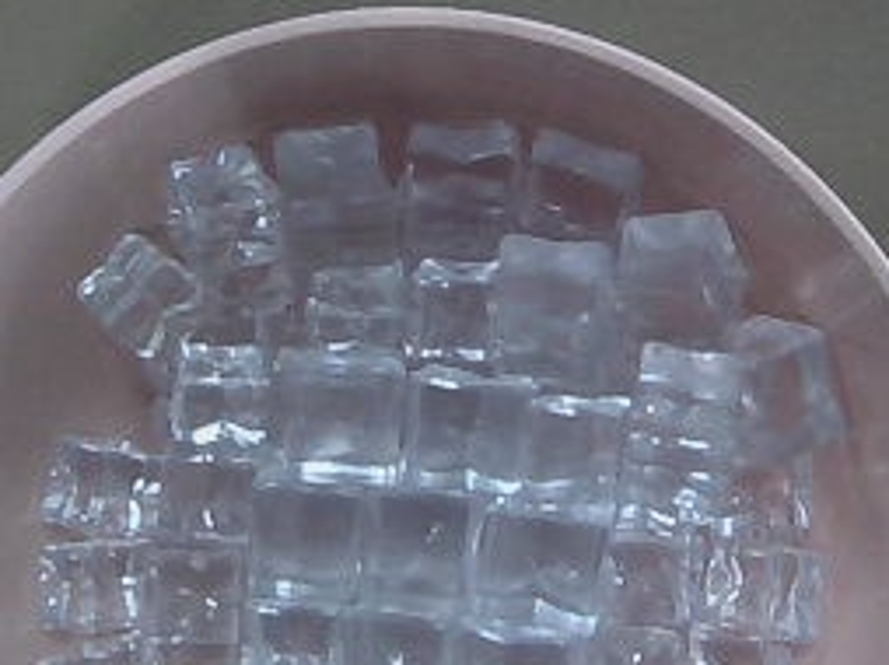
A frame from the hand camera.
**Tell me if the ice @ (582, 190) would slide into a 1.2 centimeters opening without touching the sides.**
No.

